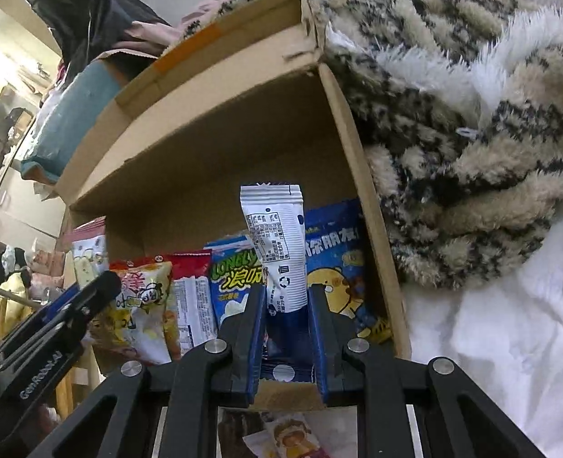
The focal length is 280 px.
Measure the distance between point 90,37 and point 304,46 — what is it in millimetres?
880

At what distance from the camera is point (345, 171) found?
22.3cm

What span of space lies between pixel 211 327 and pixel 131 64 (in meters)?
0.93

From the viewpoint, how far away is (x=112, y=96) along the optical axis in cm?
65.7

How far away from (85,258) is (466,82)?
1.002 ft

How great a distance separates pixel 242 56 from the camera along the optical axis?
23.2cm

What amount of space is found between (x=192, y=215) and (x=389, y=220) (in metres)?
0.20

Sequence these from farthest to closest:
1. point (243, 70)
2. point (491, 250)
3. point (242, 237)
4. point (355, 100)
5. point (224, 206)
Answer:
point (224, 206)
point (242, 237)
point (355, 100)
point (243, 70)
point (491, 250)

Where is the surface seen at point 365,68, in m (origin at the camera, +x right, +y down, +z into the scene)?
(0.066, -0.127, 0.188)

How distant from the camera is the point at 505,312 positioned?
152 mm

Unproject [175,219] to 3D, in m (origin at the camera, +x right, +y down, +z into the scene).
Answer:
(-0.118, -0.010, 0.298)

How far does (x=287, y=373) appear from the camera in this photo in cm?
10.4

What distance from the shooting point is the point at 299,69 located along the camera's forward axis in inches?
5.23

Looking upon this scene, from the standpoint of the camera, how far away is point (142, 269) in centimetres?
23.3

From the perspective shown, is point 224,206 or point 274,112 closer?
point 274,112

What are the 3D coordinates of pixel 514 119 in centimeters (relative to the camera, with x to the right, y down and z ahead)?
(14.3, -6.7, 11.7)

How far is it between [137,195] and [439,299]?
0.962 ft

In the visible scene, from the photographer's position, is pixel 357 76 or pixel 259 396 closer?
pixel 259 396

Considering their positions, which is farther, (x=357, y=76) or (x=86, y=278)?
(x=357, y=76)

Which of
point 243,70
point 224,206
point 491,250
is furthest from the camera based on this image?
point 224,206

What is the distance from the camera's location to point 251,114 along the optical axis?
6.62 inches

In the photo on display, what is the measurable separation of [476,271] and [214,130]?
7.93 inches

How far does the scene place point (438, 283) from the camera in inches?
6.68
